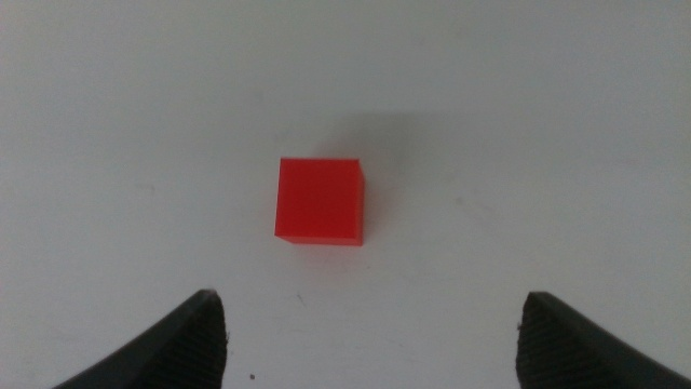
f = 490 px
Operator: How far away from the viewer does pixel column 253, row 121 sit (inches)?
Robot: 14.2
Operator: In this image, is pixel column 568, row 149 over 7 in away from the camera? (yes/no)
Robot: yes
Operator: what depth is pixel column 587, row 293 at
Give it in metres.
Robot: 0.320
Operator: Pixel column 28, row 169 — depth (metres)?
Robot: 0.366
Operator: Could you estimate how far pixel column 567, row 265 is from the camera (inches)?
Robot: 12.8
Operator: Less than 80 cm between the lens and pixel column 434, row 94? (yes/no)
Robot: yes
